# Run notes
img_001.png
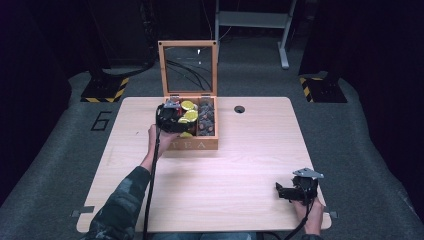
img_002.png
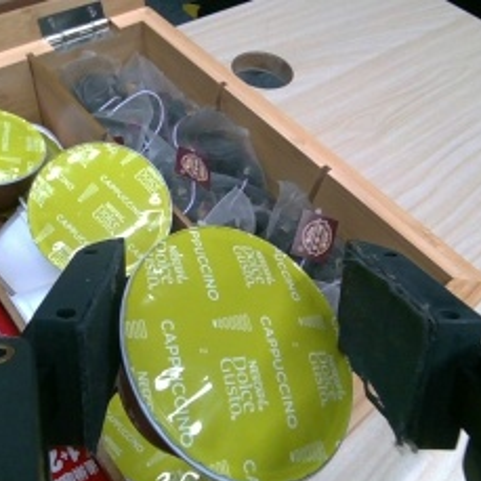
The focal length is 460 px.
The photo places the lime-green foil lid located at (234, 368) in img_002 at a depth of 8.8 cm.
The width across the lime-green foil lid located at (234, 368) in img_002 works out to 5.3 cm.
